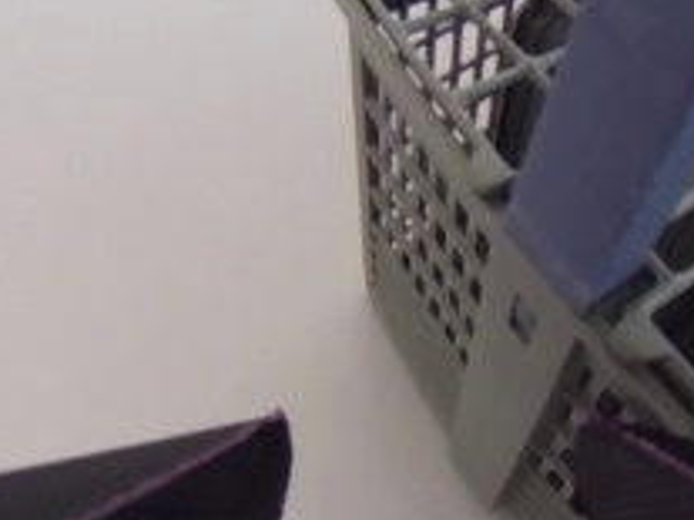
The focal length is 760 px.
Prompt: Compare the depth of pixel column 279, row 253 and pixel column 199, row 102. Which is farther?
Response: pixel column 199, row 102

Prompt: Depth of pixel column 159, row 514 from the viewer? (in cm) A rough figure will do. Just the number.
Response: 7

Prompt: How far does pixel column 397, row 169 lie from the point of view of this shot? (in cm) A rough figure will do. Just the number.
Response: 15

